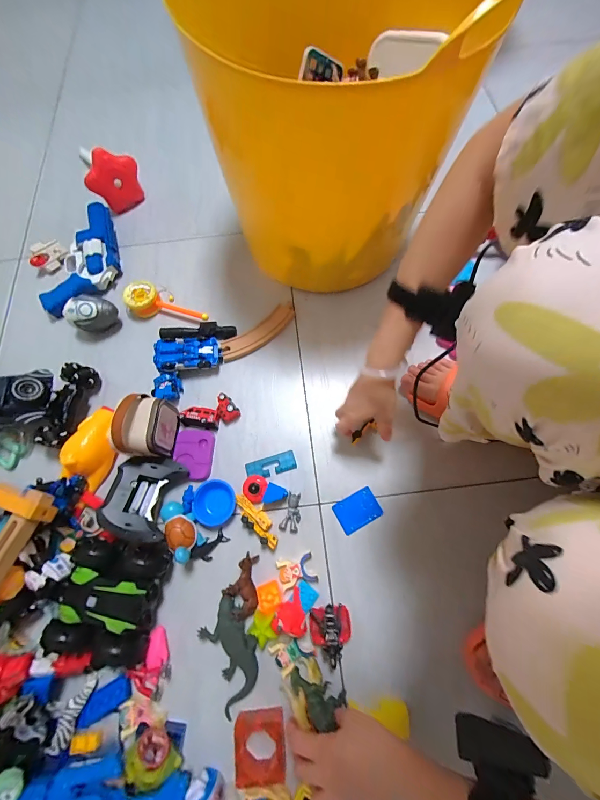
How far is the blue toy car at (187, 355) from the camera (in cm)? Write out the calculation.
Edge pixels: (153, 356), (222, 353)
True size ≈ 12.7 cm
Size in the image = √((222 - 153)² + (356 - 353)²) = 69 px
Focal length ≈ 310 px
Depth = focal length · true size / size in the image = 310 · 12.7 / 69 = 57.1 cm
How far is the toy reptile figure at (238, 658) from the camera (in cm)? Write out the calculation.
Edge pixels: (224, 593), (230, 720)
True size ≈ 17.3 cm
Size in the image = √((230 - 224)² + (720 - 593)²) = 127 px
Depth = focal length · true size / size in the image = 310 · 17.3 / 127 = 42.2 cm
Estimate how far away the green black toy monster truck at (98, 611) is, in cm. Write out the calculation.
Edge pixels: (132, 544), (92, 669)
True size ≈ 18.5 cm
Size in the image = √((132 - 92)² + (669 - 544)²) = 131 px
Depth = focal length · true size / size in the image = 310 · 18.5 / 131 = 43.8 cm
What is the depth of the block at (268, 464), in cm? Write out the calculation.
Edge pixels: (246, 473), (295, 458)
True size ≈ 8.6 cm
Size in the image = √((295 - 246)² + (473 - 458)²) = 51 px
Depth = focal length · true size / size in the image = 310 · 8.6 / 51 = 52.3 cm
